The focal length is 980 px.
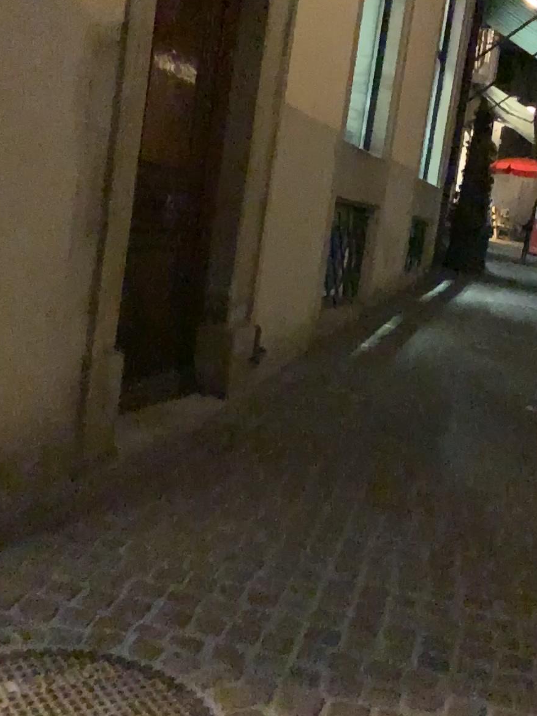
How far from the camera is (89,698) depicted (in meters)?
2.32

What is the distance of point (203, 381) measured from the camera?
16.1 feet

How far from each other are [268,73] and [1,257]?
242cm

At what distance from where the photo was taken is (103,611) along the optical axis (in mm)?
2714

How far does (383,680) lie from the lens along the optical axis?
253cm

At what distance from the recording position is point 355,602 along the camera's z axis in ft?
9.66

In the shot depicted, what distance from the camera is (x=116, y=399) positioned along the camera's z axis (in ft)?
13.9

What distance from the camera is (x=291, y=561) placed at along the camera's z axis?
3.18 metres

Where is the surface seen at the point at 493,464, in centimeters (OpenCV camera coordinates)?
(102, 48, 437)

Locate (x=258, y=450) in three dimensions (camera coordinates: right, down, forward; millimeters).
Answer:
(-38, 392, 4174)

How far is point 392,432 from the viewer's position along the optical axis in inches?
183

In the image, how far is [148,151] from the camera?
12.9 ft

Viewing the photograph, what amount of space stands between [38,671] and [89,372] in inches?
53.0

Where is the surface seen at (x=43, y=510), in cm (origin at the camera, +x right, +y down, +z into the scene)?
(-73, 49, 323)

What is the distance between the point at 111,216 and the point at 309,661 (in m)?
1.68
